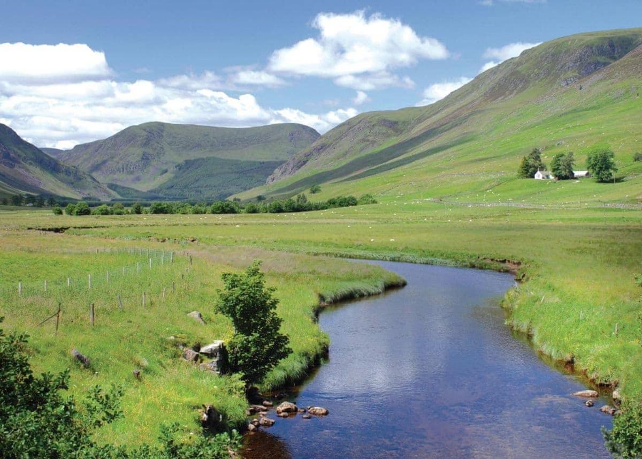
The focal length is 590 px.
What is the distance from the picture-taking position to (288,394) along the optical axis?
116 ft

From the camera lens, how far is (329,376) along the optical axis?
3828 centimetres

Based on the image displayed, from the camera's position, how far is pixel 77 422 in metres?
20.2

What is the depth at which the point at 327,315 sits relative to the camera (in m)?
55.1

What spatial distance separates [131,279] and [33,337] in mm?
20238

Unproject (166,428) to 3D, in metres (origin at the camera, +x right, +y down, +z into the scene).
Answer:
(-3.95, 5.09, 15.09)

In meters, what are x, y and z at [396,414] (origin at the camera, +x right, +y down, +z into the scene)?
(4.08, 9.97, 31.81)

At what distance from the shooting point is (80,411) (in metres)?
22.7

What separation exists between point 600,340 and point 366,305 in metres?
25.2

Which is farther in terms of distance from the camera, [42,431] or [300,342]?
[300,342]

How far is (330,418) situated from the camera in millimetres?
31422

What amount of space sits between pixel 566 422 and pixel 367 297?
34.4 meters

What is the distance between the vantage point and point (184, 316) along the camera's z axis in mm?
39812

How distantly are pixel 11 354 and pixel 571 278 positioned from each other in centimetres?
5246

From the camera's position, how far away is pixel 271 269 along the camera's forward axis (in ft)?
231

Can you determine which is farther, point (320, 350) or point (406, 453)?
point (320, 350)

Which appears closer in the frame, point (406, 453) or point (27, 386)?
point (27, 386)

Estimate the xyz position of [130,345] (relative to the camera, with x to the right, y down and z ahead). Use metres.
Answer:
(-10.24, 6.22, 31.78)

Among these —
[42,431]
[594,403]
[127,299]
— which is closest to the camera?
[42,431]

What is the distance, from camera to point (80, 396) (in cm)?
2419

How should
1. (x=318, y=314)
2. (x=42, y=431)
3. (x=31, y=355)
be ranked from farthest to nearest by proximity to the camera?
(x=318, y=314), (x=31, y=355), (x=42, y=431)

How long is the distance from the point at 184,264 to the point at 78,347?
106 feet

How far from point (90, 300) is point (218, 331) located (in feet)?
27.3
